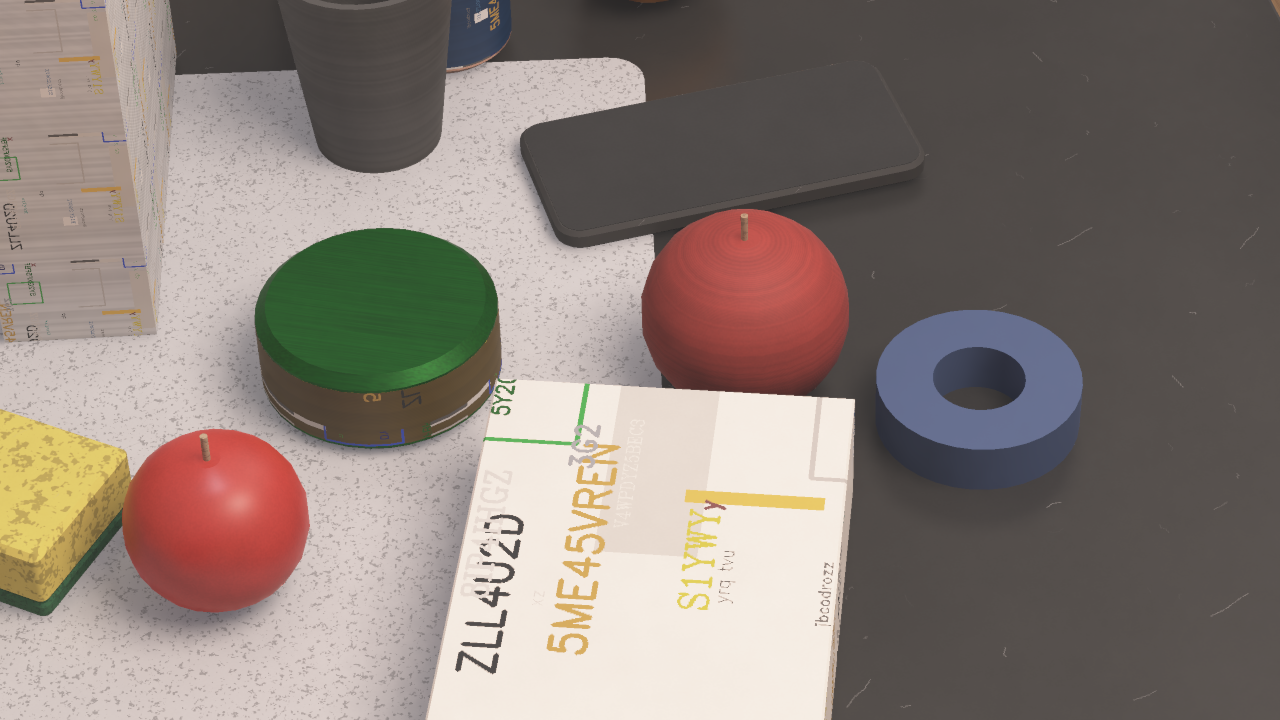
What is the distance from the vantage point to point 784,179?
1.309m

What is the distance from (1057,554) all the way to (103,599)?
318 mm

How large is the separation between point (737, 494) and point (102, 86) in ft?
0.846

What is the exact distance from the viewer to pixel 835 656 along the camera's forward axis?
1127mm

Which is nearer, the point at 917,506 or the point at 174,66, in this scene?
the point at 917,506

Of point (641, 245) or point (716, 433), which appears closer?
point (716, 433)

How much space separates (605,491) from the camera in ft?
3.738

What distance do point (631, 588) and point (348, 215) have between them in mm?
264

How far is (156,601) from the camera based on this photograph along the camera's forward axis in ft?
3.835

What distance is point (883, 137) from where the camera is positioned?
4.351ft

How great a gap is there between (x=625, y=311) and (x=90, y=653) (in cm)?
23.9

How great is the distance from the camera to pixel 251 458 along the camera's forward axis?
1141 mm

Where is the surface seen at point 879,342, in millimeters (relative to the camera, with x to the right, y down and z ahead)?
(85, -6, 1256)

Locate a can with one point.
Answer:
[378, 338]

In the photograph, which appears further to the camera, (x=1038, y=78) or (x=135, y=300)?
(x=1038, y=78)

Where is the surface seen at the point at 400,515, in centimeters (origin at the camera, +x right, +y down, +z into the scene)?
(-8.1, 5.3, 119.6)

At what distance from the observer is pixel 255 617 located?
45.76 inches

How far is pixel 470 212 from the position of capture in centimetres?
131.3
